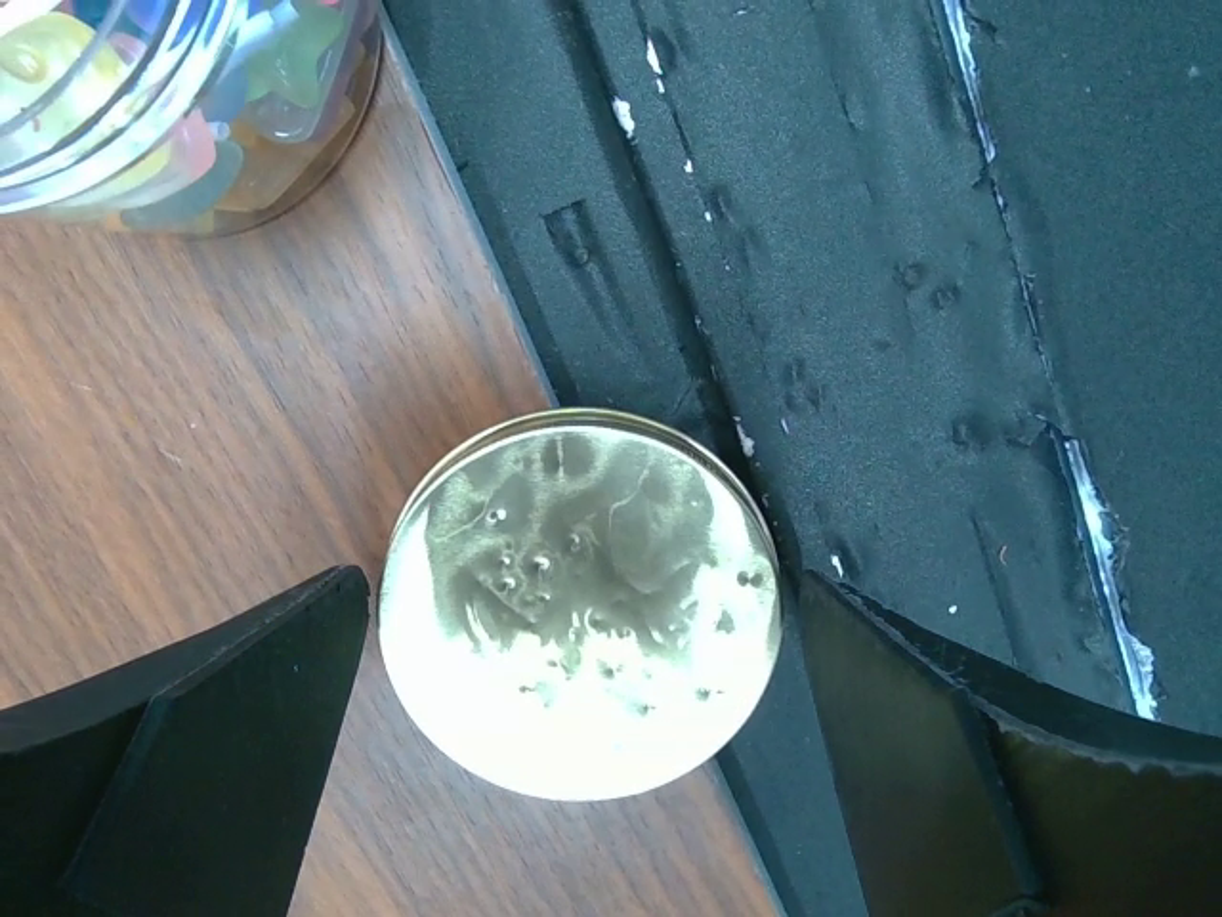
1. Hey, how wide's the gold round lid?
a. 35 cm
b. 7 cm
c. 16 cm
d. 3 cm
b. 7 cm
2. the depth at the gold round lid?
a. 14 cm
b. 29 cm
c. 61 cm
a. 14 cm
